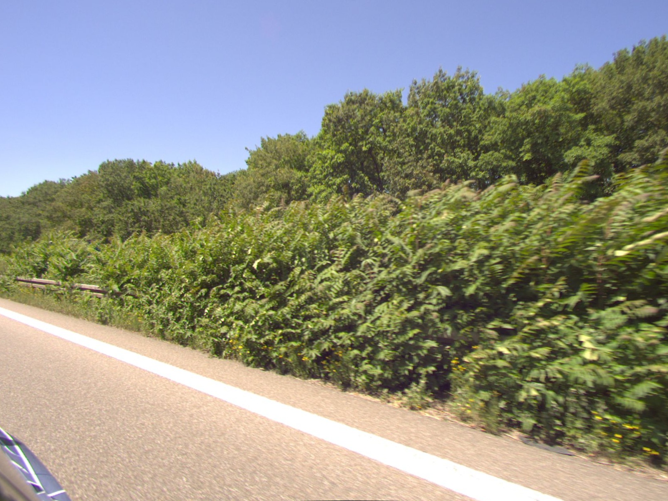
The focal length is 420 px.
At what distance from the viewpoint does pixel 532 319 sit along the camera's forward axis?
11.6 ft

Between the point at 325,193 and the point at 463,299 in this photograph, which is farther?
the point at 325,193

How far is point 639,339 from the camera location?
110 inches

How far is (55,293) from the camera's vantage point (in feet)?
41.8

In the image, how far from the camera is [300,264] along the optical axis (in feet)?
20.1

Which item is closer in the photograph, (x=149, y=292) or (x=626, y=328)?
(x=626, y=328)

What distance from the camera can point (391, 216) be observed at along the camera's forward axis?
6450mm

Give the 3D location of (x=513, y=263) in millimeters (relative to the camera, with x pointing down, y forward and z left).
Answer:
(131, 4278, -1878)

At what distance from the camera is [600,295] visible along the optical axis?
10.8 ft

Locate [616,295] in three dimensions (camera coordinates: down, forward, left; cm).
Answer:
(36, 334, -233)

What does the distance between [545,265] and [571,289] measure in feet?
1.05

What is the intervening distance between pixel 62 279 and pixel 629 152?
117 feet

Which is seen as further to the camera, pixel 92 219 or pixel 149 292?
pixel 92 219

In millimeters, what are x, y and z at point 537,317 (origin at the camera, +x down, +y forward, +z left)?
(594, 3745, -1873)

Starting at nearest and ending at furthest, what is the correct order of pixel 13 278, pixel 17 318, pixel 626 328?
pixel 626 328 < pixel 17 318 < pixel 13 278

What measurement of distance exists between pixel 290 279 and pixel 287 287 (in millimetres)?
366

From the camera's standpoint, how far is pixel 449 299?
4460 millimetres

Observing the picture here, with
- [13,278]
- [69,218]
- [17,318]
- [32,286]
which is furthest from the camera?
[69,218]

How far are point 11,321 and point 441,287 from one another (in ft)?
33.9

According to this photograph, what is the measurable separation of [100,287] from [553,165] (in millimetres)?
35025

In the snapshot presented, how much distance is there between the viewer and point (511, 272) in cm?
378

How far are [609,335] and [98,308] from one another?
34.0 ft

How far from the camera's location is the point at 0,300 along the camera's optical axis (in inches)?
605
